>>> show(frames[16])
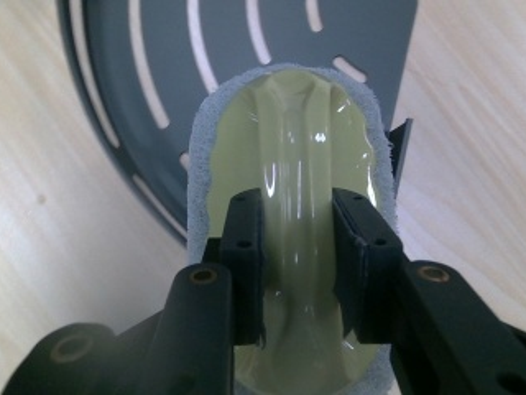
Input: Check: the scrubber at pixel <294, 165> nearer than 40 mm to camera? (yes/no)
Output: no
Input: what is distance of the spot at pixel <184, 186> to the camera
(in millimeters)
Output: 238 mm
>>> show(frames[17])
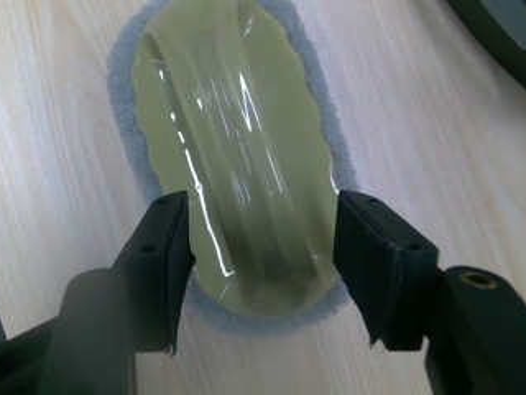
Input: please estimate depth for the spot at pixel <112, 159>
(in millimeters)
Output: 151 mm
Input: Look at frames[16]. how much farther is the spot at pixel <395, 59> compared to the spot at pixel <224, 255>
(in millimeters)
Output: 161 mm
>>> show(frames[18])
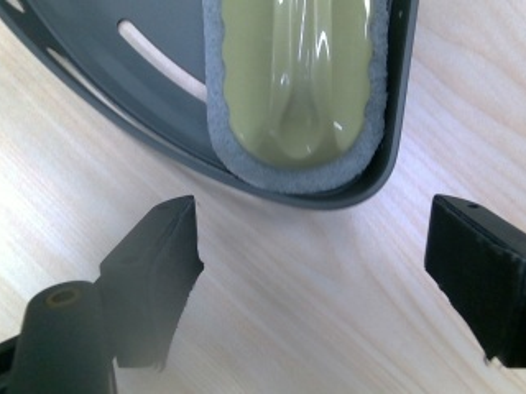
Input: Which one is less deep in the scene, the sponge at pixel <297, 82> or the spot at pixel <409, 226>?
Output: the sponge at pixel <297, 82>
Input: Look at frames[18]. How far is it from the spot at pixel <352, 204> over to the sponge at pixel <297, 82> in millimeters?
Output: 53 mm
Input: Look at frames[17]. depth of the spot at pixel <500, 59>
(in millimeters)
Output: 155 mm
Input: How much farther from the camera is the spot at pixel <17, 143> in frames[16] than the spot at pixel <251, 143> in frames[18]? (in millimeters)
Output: 97 mm
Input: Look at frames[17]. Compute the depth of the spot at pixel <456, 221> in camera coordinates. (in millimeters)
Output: 163 mm
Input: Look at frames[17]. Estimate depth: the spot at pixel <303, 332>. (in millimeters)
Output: 163 mm
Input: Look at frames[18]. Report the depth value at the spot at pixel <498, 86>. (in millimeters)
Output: 175 mm
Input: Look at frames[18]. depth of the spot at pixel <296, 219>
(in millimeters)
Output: 188 mm
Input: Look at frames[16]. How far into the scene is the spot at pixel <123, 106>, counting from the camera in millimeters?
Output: 238 mm
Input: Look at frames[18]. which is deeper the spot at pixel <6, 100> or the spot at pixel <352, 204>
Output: the spot at pixel <6, 100>
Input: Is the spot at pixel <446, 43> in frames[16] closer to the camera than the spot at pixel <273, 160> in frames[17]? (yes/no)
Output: no
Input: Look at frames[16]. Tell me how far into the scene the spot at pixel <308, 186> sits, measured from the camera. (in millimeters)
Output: 92 mm
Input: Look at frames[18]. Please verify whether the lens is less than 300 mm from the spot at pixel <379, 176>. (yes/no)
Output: yes
